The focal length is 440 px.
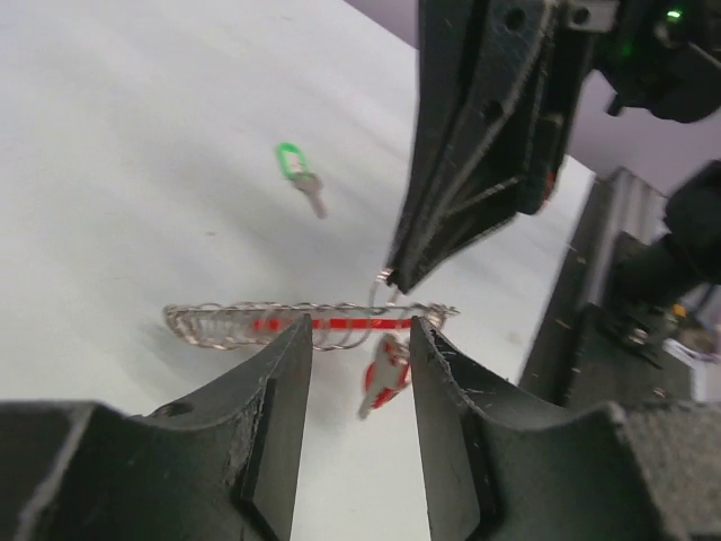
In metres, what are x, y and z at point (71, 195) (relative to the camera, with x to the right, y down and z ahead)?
(-0.197, -0.053, 0.294)

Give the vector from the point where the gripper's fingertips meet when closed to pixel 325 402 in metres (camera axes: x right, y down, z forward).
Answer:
(-0.022, 0.062, 0.121)

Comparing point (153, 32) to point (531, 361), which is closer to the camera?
point (531, 361)

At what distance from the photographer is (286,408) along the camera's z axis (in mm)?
98

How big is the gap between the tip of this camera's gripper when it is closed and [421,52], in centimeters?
11.9

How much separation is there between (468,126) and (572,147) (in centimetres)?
63.9

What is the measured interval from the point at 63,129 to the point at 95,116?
2.8 centimetres

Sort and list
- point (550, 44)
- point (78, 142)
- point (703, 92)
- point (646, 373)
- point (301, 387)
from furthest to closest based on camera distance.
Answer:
point (646, 373)
point (78, 142)
point (703, 92)
point (550, 44)
point (301, 387)

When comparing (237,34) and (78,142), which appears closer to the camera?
(78,142)

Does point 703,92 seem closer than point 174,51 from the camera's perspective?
Yes

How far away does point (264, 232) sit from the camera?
337mm

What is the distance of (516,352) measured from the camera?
361 mm

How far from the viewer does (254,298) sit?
0.298 meters

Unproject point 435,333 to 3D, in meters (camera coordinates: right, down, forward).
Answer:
(0.020, 0.017, 0.124)

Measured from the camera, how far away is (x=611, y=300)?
44.0 cm

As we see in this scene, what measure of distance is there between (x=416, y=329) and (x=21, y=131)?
33.7 centimetres

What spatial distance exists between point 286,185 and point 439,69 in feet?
0.725

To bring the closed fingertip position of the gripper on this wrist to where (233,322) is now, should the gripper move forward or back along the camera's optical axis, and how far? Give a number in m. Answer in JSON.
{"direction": "forward", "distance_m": 0.080}

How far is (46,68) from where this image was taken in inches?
14.13

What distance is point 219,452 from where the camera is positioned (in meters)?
0.055

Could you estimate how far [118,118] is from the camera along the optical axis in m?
0.354

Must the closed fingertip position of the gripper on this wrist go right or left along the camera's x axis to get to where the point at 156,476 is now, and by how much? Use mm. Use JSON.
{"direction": "left", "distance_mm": 20}

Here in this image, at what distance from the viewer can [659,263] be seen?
1.416 feet

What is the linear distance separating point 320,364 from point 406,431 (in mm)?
69

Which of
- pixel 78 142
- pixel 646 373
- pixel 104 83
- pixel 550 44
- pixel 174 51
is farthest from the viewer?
pixel 174 51

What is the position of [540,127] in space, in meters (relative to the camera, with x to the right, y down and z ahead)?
(0.078, -0.065, 0.194)

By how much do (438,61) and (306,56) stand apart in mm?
412
